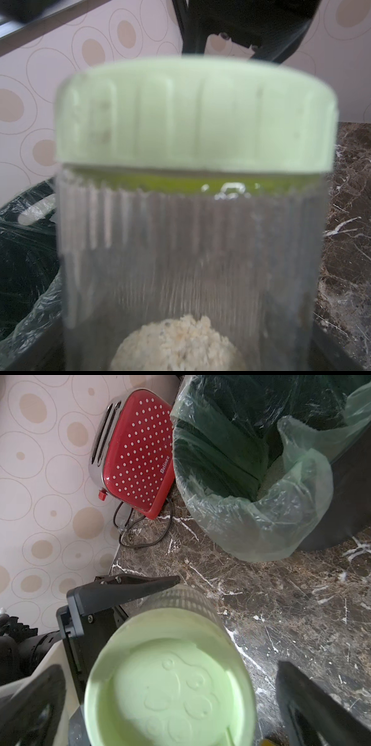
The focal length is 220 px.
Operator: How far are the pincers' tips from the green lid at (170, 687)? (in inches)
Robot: Approx. 0.2 inches
